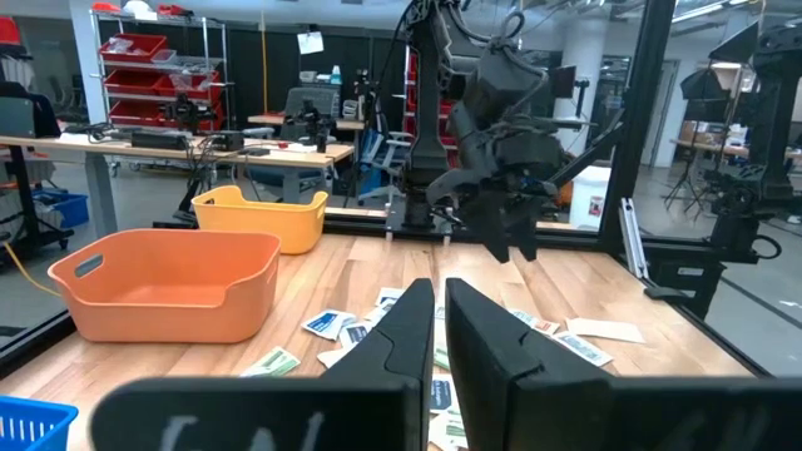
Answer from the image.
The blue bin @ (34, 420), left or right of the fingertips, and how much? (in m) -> left 0.244 m
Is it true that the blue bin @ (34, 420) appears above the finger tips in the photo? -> no
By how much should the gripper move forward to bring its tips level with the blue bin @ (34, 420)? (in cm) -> approx. 10.0 cm
